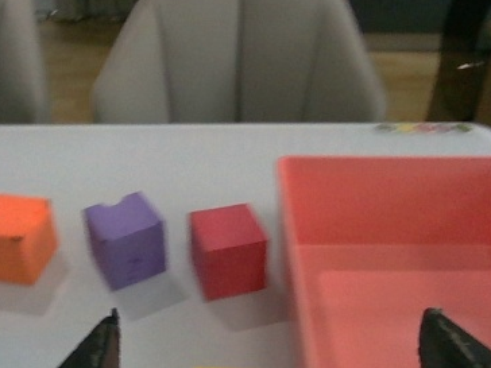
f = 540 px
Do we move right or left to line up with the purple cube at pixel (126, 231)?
Left.

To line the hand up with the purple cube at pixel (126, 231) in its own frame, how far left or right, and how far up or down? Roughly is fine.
Left by 8 cm, down by 19 cm.

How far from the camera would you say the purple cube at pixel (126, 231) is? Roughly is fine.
48 cm.

